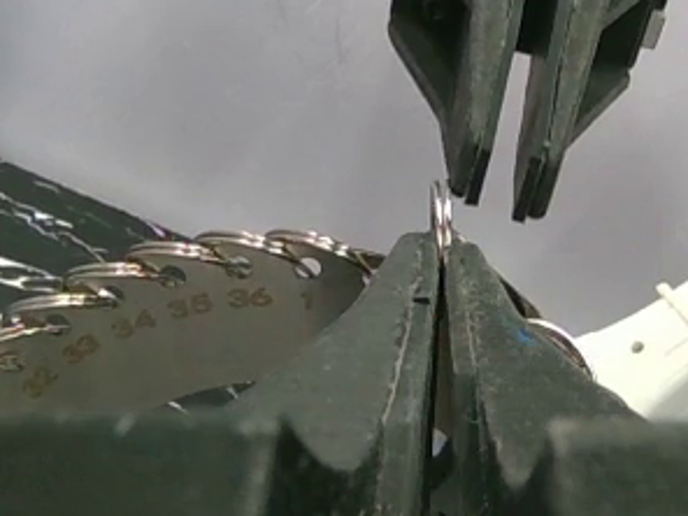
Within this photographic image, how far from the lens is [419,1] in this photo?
0.202 meters

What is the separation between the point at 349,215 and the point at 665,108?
26.0 centimetres

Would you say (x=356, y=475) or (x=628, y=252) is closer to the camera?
(x=356, y=475)

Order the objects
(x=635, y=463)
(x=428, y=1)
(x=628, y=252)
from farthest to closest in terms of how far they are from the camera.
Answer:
1. (x=628, y=252)
2. (x=428, y=1)
3. (x=635, y=463)

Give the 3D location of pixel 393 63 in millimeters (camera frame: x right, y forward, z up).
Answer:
(37, 665, 143)

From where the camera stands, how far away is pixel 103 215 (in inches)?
27.71

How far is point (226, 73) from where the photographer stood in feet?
2.241

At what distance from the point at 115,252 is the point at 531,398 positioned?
61.4cm

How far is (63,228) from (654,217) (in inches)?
17.59

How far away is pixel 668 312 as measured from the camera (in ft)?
1.479

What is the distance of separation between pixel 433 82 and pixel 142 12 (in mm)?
530

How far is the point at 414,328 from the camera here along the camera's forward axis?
0.338 ft

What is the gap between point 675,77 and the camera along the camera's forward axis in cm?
65.4

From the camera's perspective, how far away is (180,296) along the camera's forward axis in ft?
0.512

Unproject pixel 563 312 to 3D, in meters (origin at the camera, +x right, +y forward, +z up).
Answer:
(0.186, 0.766, -0.046)

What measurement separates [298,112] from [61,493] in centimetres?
66.8

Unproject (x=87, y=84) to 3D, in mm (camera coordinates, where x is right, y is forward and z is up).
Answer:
(-192, 702, 131)

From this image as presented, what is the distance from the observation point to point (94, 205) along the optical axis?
709mm

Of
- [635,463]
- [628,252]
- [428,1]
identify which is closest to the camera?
[635,463]

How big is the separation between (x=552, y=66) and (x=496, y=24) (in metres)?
0.013

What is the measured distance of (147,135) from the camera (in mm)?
716

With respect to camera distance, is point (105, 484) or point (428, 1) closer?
point (105, 484)
